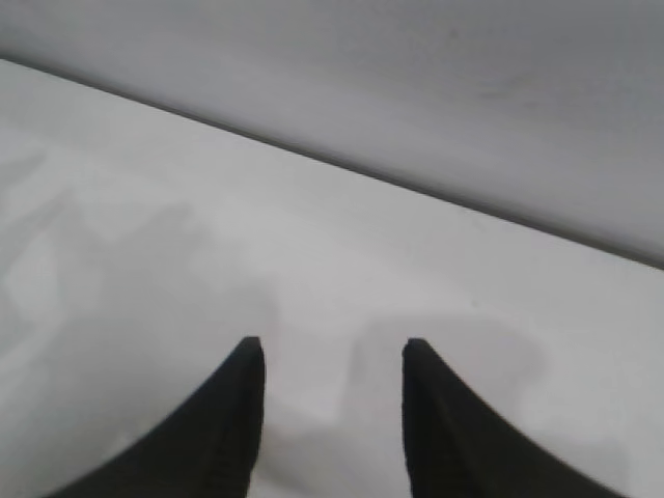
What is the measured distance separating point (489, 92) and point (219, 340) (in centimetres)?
18.9

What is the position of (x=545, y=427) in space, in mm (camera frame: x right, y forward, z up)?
(96, 245, -87)

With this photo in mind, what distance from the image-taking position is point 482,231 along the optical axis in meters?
0.31

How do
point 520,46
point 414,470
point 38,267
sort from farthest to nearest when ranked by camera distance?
point 38,267
point 520,46
point 414,470

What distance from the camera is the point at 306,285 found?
29.3cm

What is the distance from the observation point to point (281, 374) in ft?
0.85

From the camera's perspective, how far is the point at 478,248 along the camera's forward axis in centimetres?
30.1

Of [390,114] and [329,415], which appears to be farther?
[390,114]

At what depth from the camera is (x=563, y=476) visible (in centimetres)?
7.1

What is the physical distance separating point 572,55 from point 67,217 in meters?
0.29

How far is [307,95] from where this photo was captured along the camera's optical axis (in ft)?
1.13

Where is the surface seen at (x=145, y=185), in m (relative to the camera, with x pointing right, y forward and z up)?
(-0.121, 0.341, 0.034)

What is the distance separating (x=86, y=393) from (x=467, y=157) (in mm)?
249

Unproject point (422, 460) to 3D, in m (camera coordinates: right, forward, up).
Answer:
(0.016, 0.101, -0.042)

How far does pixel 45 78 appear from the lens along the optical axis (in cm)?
40.8

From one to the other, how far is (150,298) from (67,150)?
142mm

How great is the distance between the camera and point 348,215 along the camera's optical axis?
311 millimetres

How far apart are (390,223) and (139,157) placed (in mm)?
175

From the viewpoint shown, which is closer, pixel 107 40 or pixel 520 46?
pixel 520 46

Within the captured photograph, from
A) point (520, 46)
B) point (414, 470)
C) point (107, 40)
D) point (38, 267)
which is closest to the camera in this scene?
point (414, 470)

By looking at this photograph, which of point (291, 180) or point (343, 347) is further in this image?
point (291, 180)

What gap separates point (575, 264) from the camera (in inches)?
11.71
